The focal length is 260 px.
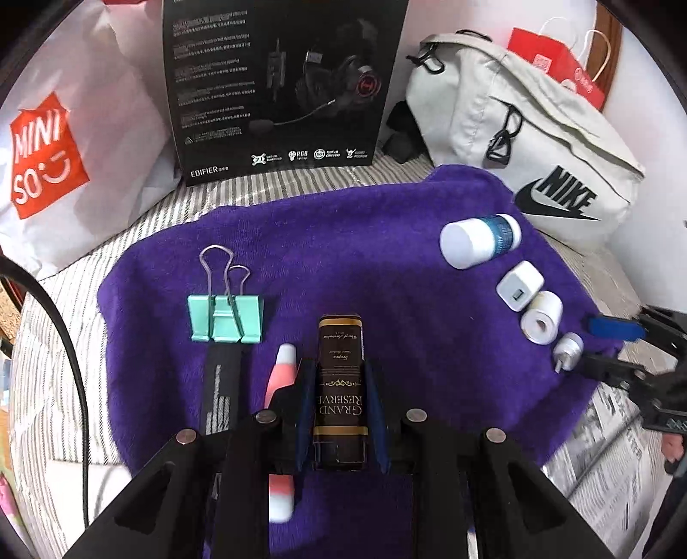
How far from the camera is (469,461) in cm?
6.2

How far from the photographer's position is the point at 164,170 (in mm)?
193

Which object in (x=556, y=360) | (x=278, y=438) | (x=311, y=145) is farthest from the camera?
(x=311, y=145)

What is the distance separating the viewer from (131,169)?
151 millimetres

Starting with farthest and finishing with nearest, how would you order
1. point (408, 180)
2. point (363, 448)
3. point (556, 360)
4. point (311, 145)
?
point (408, 180) > point (311, 145) > point (556, 360) > point (363, 448)

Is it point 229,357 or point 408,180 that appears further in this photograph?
point 408,180

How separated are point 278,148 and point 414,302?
196 mm

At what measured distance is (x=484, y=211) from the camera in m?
0.220

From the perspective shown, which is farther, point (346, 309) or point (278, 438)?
point (346, 309)

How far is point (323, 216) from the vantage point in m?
0.176

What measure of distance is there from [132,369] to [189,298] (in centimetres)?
5.1

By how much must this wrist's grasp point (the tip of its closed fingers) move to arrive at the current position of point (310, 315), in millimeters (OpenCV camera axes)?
(-17, -25, 24)

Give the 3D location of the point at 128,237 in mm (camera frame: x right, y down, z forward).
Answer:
(-196, -56, 182)

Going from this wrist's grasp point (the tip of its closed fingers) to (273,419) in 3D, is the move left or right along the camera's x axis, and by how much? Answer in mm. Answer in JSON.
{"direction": "left", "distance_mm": 20}

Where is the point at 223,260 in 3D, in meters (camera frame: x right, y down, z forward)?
(-0.075, -0.025, 0.158)

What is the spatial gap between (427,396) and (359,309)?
0.218 feet

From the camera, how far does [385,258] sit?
0.187 metres

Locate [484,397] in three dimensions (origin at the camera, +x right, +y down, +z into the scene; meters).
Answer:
(0.089, 0.061, 0.136)

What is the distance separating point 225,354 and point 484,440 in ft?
0.399

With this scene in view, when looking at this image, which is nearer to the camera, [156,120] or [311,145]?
[156,120]

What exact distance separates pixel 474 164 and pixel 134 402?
1.076 feet

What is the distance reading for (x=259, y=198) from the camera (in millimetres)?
219

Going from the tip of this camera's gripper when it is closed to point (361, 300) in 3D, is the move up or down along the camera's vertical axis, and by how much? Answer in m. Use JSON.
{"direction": "up", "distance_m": 0.034}

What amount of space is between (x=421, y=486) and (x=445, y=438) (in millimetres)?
19

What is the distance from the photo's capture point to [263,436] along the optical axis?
0.226 feet

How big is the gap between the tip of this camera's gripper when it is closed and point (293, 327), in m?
0.037

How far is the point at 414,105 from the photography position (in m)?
0.249
